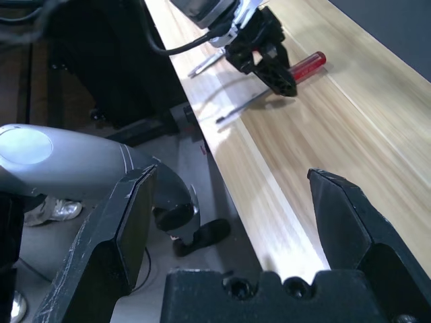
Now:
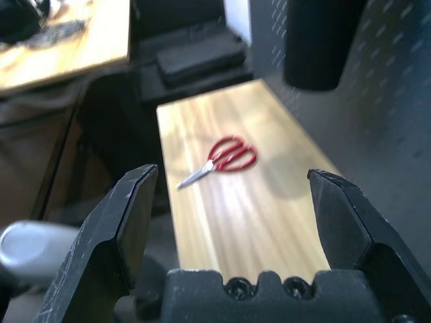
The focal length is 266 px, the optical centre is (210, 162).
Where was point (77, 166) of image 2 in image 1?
[52, 97]
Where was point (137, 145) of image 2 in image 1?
[119, 57]
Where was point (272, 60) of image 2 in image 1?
out of view
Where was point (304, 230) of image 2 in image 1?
[347, 101]
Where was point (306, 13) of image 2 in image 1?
out of view
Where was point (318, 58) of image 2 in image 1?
out of view
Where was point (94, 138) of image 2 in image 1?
[69, 53]
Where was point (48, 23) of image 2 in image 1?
out of view
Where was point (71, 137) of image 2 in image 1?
[37, 67]
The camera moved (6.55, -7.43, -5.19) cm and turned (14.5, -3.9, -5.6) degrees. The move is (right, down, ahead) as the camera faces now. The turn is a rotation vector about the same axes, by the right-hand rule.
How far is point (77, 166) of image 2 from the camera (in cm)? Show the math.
In image 1: (52, 97)
Lens distortion: small
Corrected for the turn = (52, 97) rotated by (-14.5, 3.9, 5.6) degrees = (84, 153)
Disparity in y = 153 - 166 = -13 px
Pixels from centre = 153 - 162 = -9 px
Depth = (focal length · move down - pixels from centre · move ahead) / disparity = (266 · (-7.43) - (-9) · (-5.19)) / (-13) = (-1976.38 - 46.71) / (-13) = -2023.09 / (-13) = 155.6 cm
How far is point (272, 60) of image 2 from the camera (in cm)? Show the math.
In image 1: out of view, so can't triangulate
Depth by eye ≈ 61.8 cm
